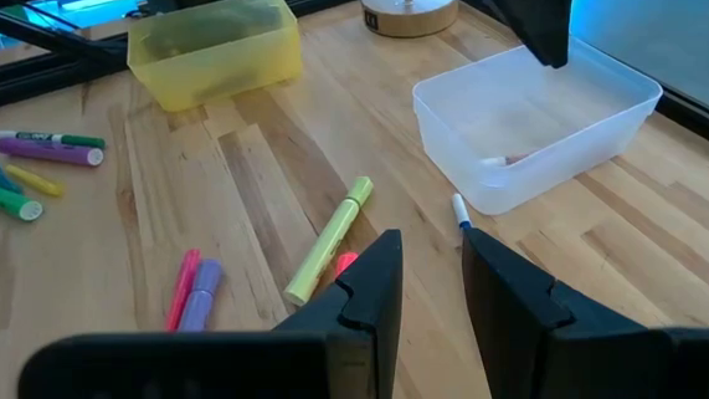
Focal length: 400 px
Prompt: How broad is the yellow bin?
Response: About 0.18 metres.

Prompt: What's the range from the camera to the red marker at (193, 256)?
Response: The depth is 0.32 metres.

Prompt: Figure out whether the green marker at (303, 285) or the purple marker at (82, 155) is nearer the camera.
Response: That would be the green marker.

Prompt: Looking at this photo, what's the depth of the yellow bin?
Response: 0.44 metres, roughly.

